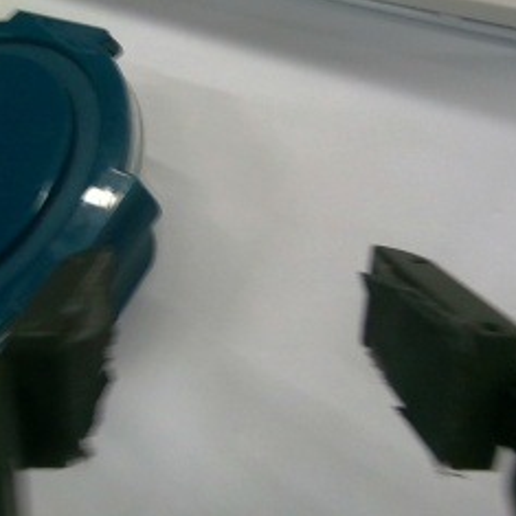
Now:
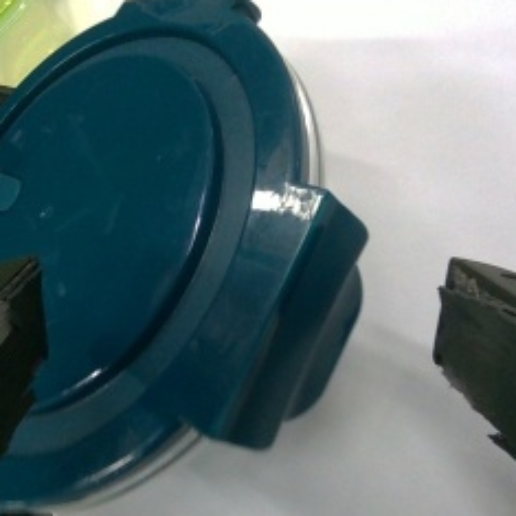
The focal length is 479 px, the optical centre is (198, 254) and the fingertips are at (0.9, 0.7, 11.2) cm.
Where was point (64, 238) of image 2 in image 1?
out of view
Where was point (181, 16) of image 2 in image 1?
[61, 37]
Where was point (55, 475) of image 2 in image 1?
out of view
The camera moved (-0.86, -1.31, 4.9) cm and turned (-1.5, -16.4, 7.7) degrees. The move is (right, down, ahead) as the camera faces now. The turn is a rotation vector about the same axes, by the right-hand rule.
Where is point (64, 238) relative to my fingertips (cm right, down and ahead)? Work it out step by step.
Match in image 1: out of view, so can't triangulate
Estimated depth ~ 13.0 cm
Right of the camera = (x - centre x) * depth / focal length = (64 - 198) * 13.0 / 479 = -3.6 cm
Down from the camera = (y - centre y) * depth / focal length = (238 - 254) * 13.0 / 479 = -0.4 cm
Offset = (right, down, depth) - fingertips = (-3.6, -0.4, 13.0) - (0.9, 0.7, 11.2) = (-4.5, -1.1, 1.8) cm
Between the fingers? no
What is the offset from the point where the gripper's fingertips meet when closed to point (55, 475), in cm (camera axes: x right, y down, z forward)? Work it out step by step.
Match in image 1: out of view, so can't triangulate
Estimated depth ~ 10.1 cm
Right of the camera = (x - centre x) * depth / focal length = (55 - 198) * 10.1 / 479 = -3.0 cm
Down from the camera = (y - centre y) * depth / focal length = (475 - 254) * 10.1 / 479 = 4.7 cm
Offset = (right, down, depth) - fingertips = (-3.0, 4.7, 10.1) - (0.9, 0.7, 11.2) = (-3.9, 4.0, -1.1) cm
Between the fingers? no
